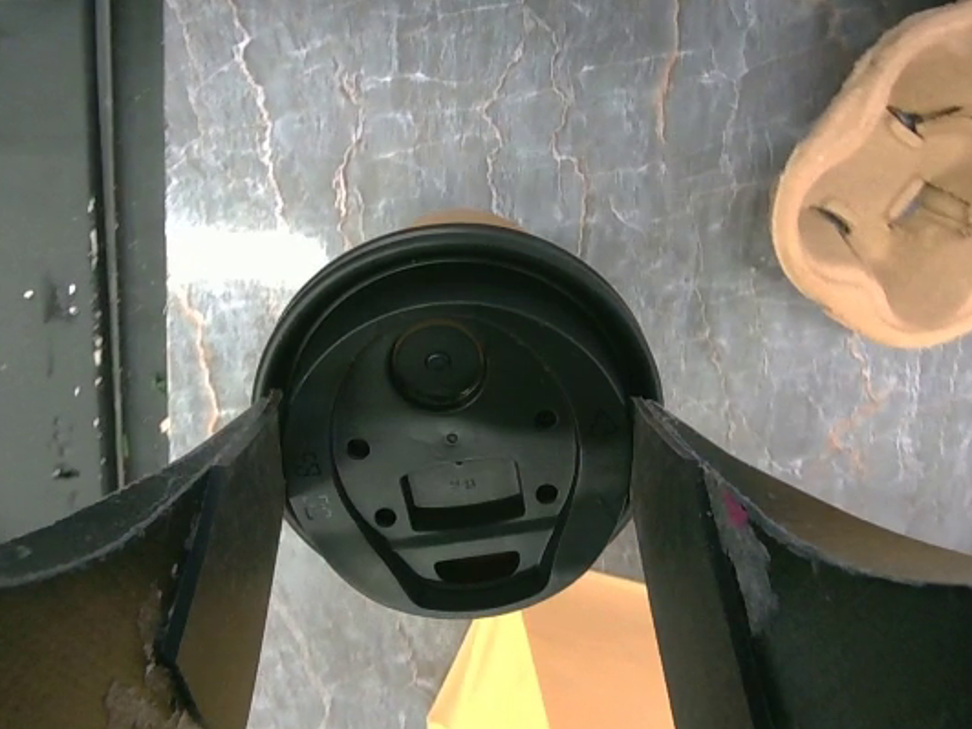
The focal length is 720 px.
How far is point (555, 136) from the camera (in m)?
0.270
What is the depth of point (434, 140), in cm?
26.7
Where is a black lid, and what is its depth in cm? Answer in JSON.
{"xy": [458, 365], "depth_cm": 13.9}
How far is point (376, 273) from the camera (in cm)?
13.9
